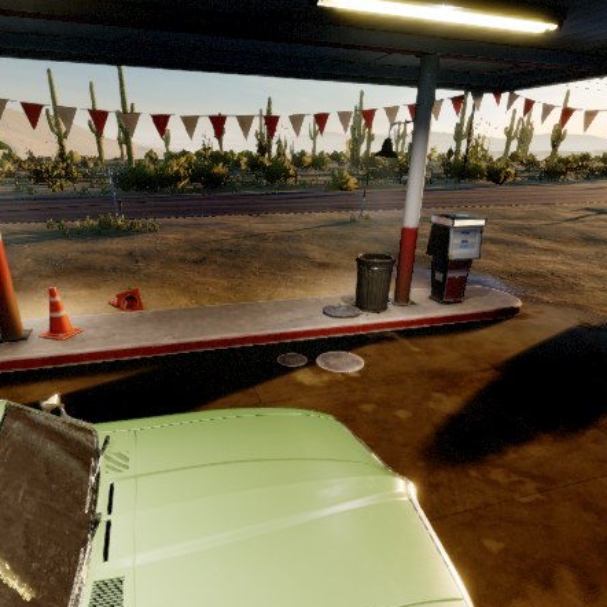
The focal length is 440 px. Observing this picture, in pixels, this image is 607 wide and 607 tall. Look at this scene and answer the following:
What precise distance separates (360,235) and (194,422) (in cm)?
1191

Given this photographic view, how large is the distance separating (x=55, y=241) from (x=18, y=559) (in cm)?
1288

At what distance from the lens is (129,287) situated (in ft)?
29.7

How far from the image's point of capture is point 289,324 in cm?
696

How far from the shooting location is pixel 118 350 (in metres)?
6.00

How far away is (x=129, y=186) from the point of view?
2541cm

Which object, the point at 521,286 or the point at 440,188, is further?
the point at 440,188

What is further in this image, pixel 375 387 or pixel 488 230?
pixel 488 230

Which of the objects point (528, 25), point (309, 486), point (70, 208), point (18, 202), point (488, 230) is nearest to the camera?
point (309, 486)

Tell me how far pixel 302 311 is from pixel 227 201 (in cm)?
1528

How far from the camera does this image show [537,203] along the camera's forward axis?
70.8ft

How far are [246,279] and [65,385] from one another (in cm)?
510

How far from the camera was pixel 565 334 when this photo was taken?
24.5 feet

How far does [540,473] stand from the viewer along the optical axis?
4035mm

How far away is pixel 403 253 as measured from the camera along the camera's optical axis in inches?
308

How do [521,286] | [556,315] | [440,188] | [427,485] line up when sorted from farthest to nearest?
[440,188] → [521,286] → [556,315] → [427,485]

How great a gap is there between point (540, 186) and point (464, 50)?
30.5m

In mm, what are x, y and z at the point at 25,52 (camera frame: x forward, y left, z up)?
(7135, 4340, 3863)

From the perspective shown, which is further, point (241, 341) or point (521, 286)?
point (521, 286)

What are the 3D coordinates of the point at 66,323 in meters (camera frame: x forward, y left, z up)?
(6.27, 3.42, -0.31)

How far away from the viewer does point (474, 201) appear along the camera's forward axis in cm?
2247

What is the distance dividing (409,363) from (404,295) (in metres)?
2.08

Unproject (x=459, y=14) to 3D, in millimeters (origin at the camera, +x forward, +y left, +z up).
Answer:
(5039, -1666, 3067)
